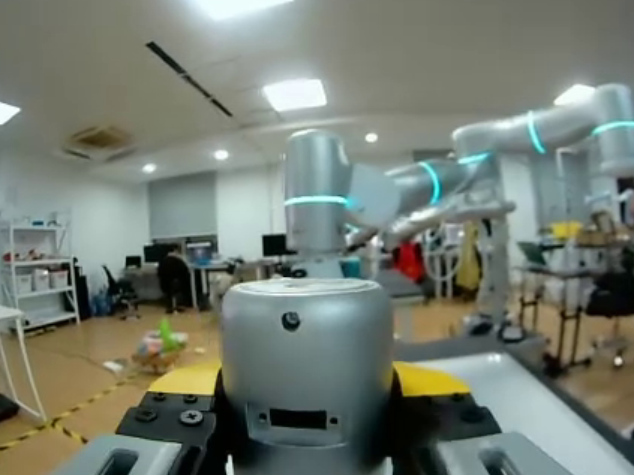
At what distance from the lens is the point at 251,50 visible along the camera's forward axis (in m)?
2.263

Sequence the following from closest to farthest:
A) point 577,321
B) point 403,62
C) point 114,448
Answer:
1. point 114,448
2. point 577,321
3. point 403,62

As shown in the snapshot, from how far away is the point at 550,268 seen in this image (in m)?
1.765

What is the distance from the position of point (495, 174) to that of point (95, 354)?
3.563 meters

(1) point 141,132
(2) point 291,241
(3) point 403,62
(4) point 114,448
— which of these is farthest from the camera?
(1) point 141,132

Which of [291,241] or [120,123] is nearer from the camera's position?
[291,241]

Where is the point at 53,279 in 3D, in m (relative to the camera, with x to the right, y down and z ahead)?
(-3.729, 0.629, 3.329)

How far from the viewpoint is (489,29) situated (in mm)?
1904

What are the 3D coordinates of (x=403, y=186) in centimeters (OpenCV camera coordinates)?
(17.2, -10.0, 60.6)

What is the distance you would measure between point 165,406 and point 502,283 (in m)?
2.438

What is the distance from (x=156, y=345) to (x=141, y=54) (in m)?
2.380

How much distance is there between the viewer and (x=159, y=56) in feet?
6.726

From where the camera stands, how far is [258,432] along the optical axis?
0.239ft

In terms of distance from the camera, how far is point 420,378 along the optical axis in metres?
0.088

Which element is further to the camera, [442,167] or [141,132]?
[141,132]

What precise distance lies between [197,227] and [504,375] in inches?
206.53

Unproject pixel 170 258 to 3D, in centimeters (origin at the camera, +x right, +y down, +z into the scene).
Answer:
(-235.6, 34.9, 472.5)

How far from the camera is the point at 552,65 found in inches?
88.16

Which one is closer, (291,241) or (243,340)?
(243,340)

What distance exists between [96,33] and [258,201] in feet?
12.083

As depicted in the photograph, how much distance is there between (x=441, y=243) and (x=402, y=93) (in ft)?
8.173

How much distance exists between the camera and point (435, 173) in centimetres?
64.8

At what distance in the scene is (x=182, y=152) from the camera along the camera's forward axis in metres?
4.286
